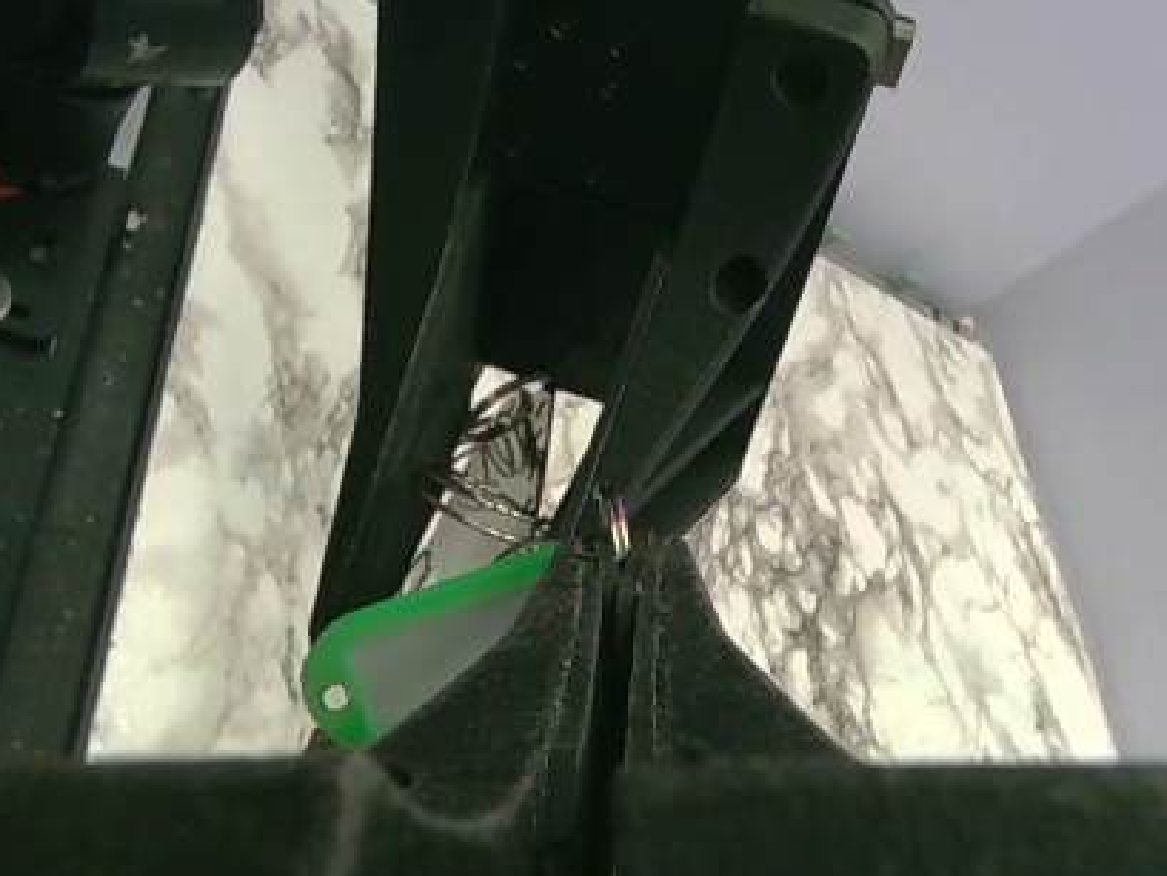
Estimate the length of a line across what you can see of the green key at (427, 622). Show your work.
True span ~ 3.5 cm
Opposite edges: (312, 718), (507, 557)
Span in pixels = sqrt((507 - 312)**2 + (718 - 557)**2) = 253 px
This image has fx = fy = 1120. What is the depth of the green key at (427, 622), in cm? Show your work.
Distance from the camera = focal length * true span / span in pixels = 1120 * 3.5 / 253 = 15.5 cm
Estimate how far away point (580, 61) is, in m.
0.175
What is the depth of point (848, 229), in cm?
98.6
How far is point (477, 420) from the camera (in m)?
0.202
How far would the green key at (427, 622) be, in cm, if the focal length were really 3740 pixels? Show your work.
Distance from the camera = focal length * true span / span in pixels = 3740 * 3.5 / 253 = 51.7 cm
